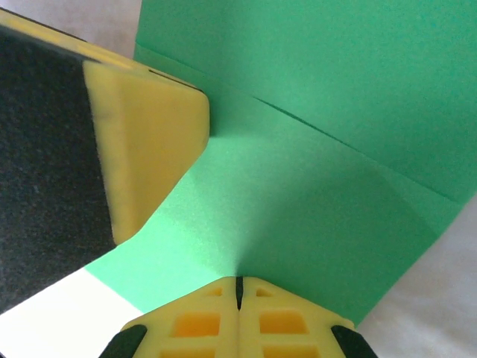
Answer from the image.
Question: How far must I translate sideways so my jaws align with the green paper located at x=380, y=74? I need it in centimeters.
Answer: right 3.0

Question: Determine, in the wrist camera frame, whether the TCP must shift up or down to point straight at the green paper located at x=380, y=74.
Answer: up

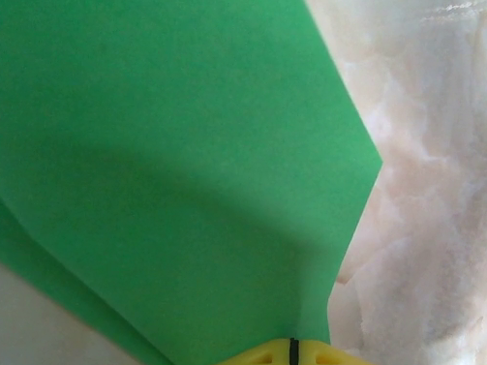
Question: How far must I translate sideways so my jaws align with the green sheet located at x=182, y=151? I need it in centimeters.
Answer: left 1.9

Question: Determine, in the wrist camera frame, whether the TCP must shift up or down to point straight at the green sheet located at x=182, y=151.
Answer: up

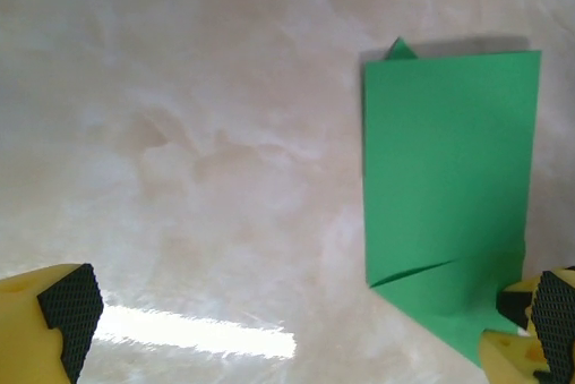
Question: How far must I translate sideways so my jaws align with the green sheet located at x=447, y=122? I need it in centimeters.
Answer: right 5.8

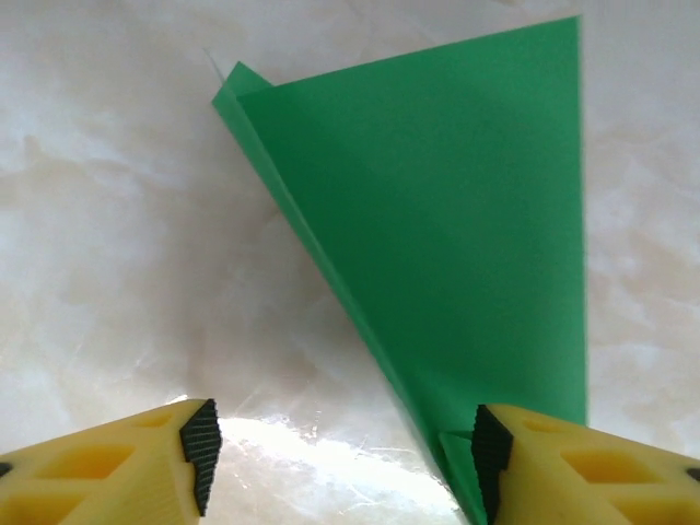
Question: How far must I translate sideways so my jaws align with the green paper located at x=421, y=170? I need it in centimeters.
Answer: right 1.9

